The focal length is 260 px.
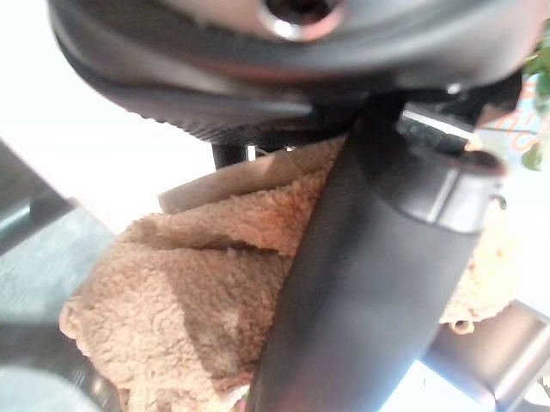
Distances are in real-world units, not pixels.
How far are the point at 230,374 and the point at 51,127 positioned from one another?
0.158 metres

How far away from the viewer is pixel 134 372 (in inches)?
3.03

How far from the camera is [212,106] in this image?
0.064 metres

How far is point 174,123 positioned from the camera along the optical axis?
0.072 metres

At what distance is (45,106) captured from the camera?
5.29 inches

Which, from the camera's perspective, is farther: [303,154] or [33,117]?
[33,117]

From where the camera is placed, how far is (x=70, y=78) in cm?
14.4

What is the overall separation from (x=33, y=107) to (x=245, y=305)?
0.489ft

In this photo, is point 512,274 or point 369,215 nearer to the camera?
point 369,215

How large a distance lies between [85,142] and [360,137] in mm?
175

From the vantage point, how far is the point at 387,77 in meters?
0.053

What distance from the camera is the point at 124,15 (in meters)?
0.042

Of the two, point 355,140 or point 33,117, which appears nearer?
point 355,140

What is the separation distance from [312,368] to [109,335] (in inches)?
2.34

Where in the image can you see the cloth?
[173,293]

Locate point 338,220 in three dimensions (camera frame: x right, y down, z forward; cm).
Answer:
(1.3, 0.1, 6.6)

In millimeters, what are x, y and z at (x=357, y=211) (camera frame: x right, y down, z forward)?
(17, -1, 62)

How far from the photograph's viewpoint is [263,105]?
0.063m
